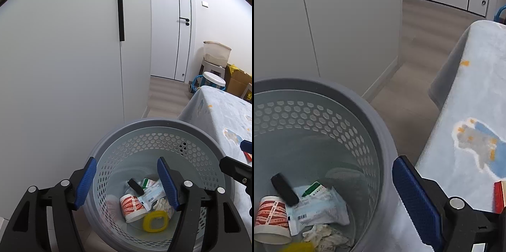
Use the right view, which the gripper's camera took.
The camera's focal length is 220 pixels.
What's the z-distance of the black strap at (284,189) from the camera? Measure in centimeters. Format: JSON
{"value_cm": 38.0}
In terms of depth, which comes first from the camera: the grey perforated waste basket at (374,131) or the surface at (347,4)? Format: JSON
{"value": "grey perforated waste basket at (374,131)"}
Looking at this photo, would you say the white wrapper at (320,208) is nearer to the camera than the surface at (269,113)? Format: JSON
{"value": false}
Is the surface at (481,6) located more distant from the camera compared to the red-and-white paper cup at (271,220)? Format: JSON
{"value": true}
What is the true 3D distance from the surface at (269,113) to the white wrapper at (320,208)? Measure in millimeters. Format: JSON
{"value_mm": 186}
